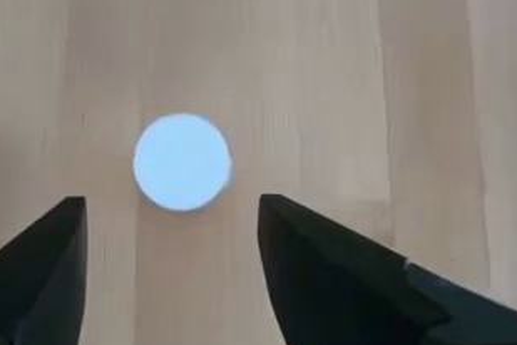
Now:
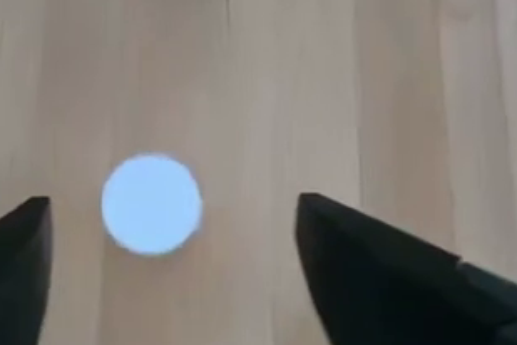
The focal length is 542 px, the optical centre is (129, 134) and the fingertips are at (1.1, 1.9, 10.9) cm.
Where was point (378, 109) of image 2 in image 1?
[403, 65]
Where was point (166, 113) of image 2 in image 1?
[191, 74]
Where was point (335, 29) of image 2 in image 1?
out of view
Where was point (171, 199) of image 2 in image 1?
[201, 156]
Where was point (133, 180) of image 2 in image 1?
[163, 138]
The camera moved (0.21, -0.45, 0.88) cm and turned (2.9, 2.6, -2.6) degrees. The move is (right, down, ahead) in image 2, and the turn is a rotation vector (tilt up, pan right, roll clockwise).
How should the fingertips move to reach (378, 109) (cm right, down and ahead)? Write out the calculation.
Same point in image 1: (403, 65)
Lens distortion: small
Without the rotation = (403, 65) rotated by (-2.9, -2.6, 2.6) degrees = (374, 105)
Shift in x = 374 − 378 = -4 px, too small to triangulate
Estimated depth ≈ 30.8 cm
Right of the camera ≈ 14.3 cm
Down from the camera ≈ -1.4 cm
Offset = (right, down, depth) − fingertips = (14.3, -1.4, 30.8) − (1.1, 1.9, 10.9) = (13.2, -3.3, 19.9) cm
Between the fingers? no
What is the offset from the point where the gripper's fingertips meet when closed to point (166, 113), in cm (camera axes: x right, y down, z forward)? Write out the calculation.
Same point in image 1: (191, 74)
Lens distortion: small
Without the rotation = (191, 74) rotated by (-2.9, -2.6, 2.6) degrees = (168, 104)
Shift in y = 104 − 113 = -9 px, too small to triangulate
Estimated depth ≈ 31.9 cm
Right of the camera = (x − centre x) × depth ÷ focal length = (166 − 129) × 31.9 ÷ 542 = 2.2 cm
Down from the camera = (y − centre y) × depth ÷ focal length = (113 − 134) × 31.9 ÷ 542 = -1.2 cm
Offset = (right, down, depth) − fingertips = (2.2, -1.2, 31.9) − (1.1, 1.9, 10.9) = (1.1, -3.1, 21.0) cm
Between the fingers? no
